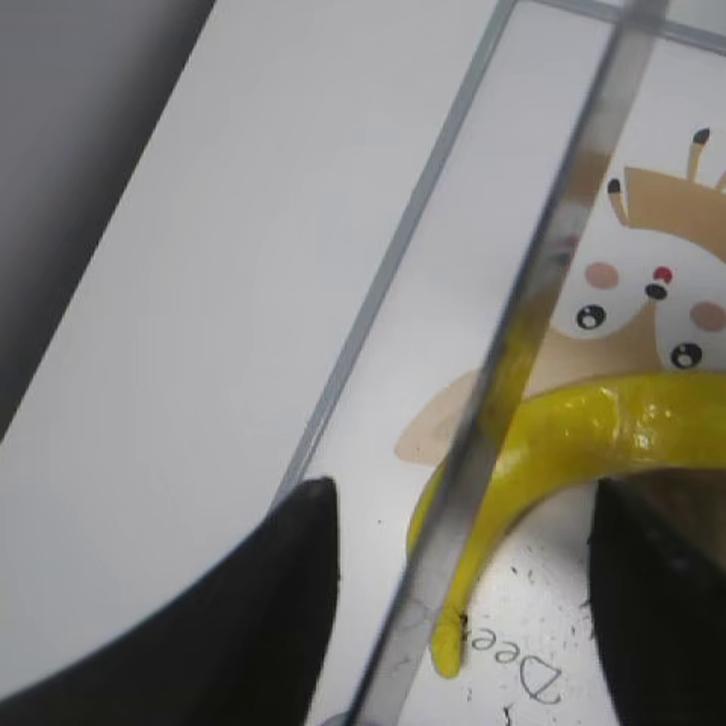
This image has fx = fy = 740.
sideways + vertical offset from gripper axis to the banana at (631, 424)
right by 6.0 cm; down by 4.6 cm
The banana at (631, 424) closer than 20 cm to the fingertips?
yes
